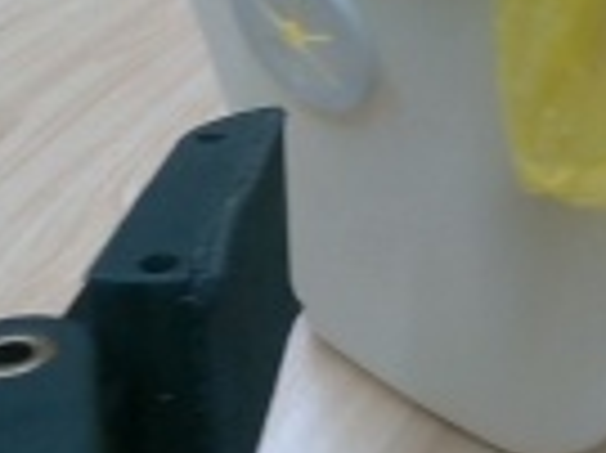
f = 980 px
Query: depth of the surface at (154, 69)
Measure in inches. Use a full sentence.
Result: The surface at (154, 69) sits 15.7 in from the camera.
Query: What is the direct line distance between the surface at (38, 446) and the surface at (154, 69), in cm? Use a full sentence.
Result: The distance separating the surface at (38, 446) and the surface at (154, 69) is roughly 34.3 cm.
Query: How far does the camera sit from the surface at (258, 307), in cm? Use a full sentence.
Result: From the lens, the surface at (258, 307) is about 9.3 cm away.
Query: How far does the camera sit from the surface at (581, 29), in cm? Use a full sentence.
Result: The surface at (581, 29) appears at a camera distance of 13.4 cm.
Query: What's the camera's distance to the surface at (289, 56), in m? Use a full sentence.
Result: The surface at (289, 56) appears at a camera distance of 0.176 m.
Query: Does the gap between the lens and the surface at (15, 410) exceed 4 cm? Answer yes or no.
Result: Yes
